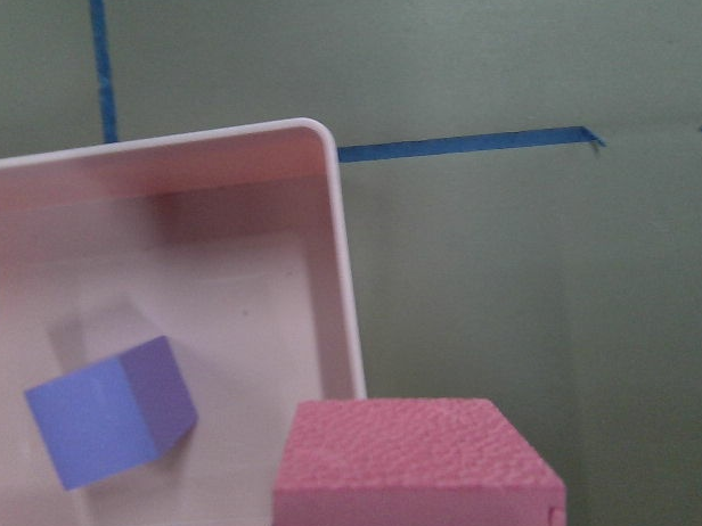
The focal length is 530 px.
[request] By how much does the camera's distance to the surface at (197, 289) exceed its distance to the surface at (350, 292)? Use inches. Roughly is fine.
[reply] 4
